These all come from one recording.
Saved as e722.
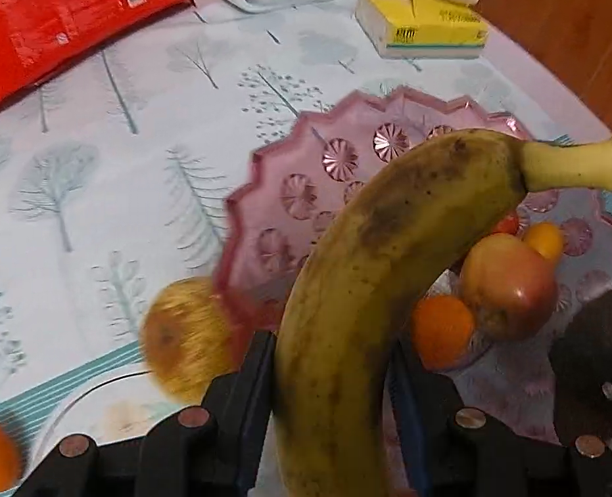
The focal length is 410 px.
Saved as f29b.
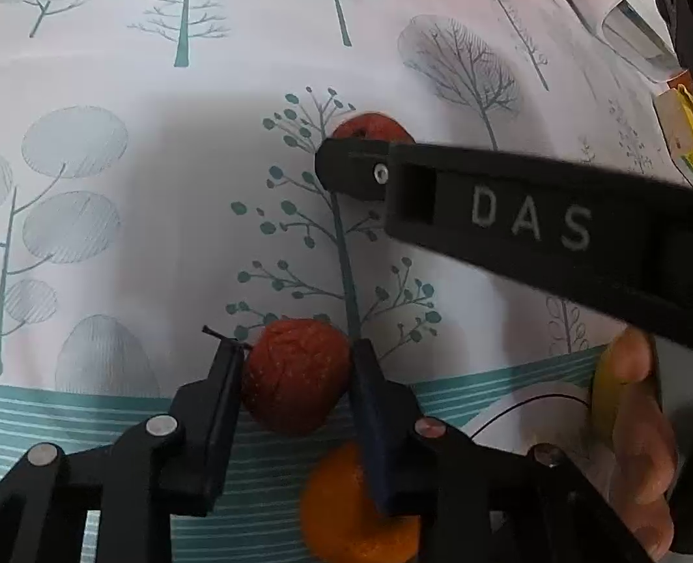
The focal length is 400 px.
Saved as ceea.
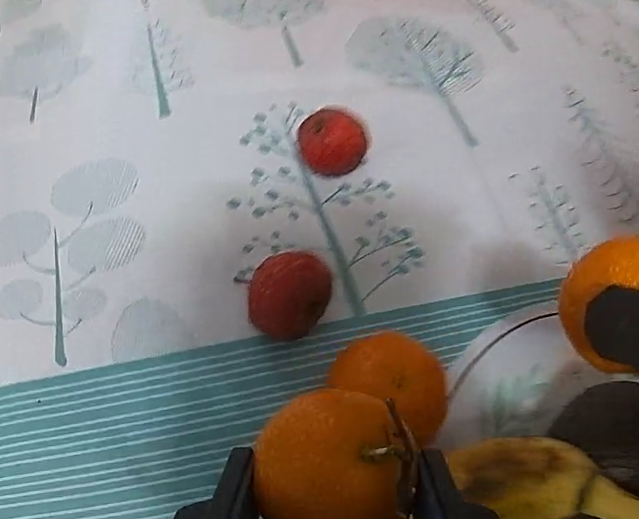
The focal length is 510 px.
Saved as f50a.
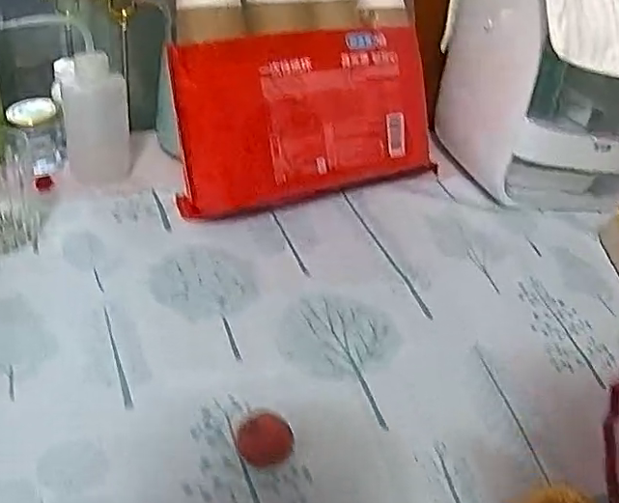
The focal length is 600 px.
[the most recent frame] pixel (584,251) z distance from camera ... 0.627 meters
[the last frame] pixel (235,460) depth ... 0.344 meters
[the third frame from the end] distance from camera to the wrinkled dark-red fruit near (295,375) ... 0.103 meters
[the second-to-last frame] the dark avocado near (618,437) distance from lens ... 0.153 meters
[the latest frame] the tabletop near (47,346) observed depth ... 0.386 meters
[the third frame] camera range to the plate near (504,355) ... 0.214 meters
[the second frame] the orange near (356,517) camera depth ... 0.098 meters
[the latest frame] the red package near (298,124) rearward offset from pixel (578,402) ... 0.078 meters
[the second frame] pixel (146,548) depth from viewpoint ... 0.047 meters
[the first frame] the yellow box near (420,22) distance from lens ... 0.375 meters
